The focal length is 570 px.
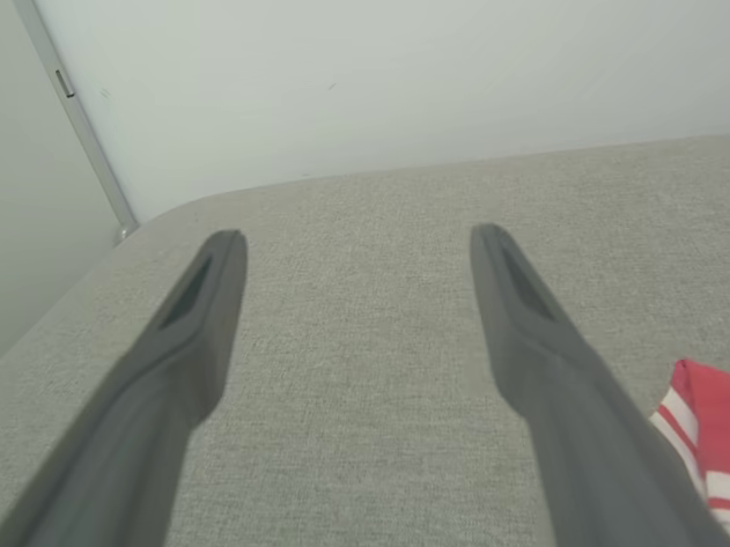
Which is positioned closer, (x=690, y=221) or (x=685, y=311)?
(x=685, y=311)

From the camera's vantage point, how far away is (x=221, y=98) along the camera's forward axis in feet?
2.33

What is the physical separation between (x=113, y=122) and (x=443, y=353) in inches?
25.98

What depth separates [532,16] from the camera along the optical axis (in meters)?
0.57

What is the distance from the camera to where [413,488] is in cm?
24.1

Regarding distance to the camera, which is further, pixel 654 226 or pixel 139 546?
pixel 654 226

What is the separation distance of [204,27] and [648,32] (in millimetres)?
504

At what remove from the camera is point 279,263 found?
1.338 feet

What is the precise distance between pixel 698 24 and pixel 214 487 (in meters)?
0.60

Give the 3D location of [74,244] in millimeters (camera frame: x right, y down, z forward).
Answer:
(-378, -39, 751)

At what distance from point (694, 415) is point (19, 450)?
0.33 metres

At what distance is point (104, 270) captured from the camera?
0.49 meters

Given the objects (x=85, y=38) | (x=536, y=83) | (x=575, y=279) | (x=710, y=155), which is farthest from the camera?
(x=85, y=38)

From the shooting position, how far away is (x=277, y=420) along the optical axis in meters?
0.29

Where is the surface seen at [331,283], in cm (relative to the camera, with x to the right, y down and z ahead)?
(-2.1, 0.6, 37.0)

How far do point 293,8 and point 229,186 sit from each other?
268 mm

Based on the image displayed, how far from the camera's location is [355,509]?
0.789ft

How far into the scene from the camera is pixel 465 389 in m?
0.27

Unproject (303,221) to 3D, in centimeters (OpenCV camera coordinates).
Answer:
(-4.9, -4.3, 46.2)

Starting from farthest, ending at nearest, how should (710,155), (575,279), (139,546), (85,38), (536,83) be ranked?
(85,38)
(536,83)
(710,155)
(575,279)
(139,546)

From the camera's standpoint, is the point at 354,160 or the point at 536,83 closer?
the point at 536,83

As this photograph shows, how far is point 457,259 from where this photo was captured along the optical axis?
0.36 meters

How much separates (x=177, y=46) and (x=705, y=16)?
60.0 cm
